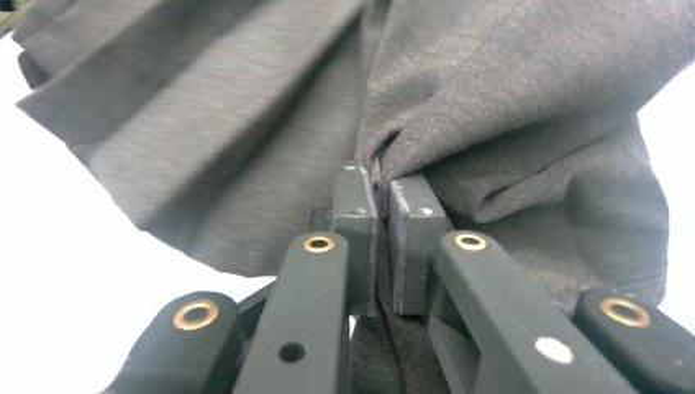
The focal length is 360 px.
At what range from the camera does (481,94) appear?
0.327 ft

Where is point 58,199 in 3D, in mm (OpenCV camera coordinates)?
(-181, 1, 222)

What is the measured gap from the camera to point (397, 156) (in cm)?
10.6

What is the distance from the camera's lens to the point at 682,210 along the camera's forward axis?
0.138 m

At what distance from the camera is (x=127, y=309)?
0.584 ft

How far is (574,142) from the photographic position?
4.55 inches

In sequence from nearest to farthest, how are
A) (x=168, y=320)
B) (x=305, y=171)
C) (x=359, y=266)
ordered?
1. (x=168, y=320)
2. (x=359, y=266)
3. (x=305, y=171)

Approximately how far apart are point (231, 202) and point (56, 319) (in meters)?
0.120

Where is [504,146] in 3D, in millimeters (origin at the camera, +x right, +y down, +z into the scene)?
(51, -17, 115)

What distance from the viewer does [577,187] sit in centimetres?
11.2

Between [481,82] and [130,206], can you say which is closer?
[481,82]

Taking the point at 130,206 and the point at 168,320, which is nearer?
the point at 168,320

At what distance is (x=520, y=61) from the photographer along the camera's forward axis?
9.9 centimetres

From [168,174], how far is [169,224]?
0.88 inches

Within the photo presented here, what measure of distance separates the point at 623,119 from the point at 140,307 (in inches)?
8.66

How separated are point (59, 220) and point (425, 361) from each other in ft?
0.755

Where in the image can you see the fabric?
[492, 123]

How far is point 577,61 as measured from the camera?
97 millimetres
